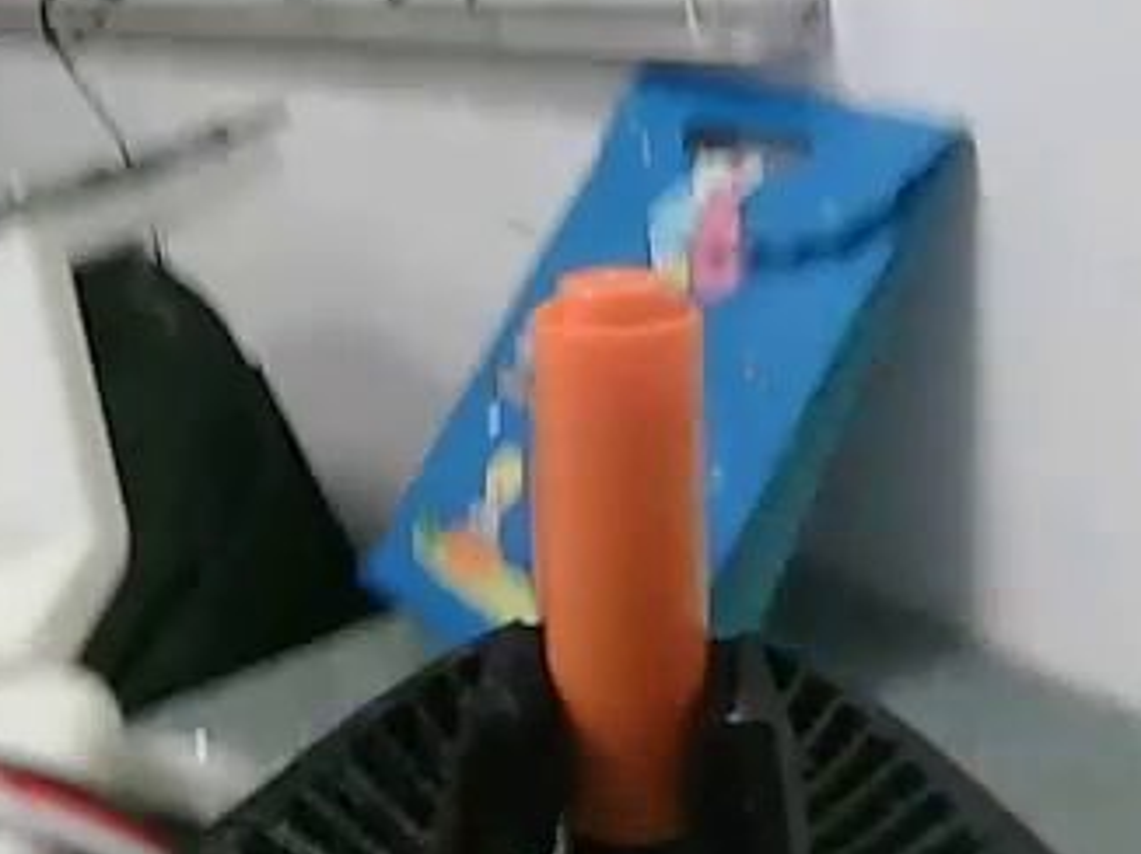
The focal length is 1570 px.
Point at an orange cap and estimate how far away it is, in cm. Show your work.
Pixel: (614, 330)
Endpoints: (615, 270), (623, 841)
Size in the image = √((623 − 615)² + (841 − 270)²) = 571 px
True size ≈ 4.4 cm
Distance = focal length × true size / size in the image = 1570 × 4.4 / 571 = 12.1 cm
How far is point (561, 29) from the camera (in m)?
0.750
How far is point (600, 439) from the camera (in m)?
0.116
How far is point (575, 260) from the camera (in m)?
0.706
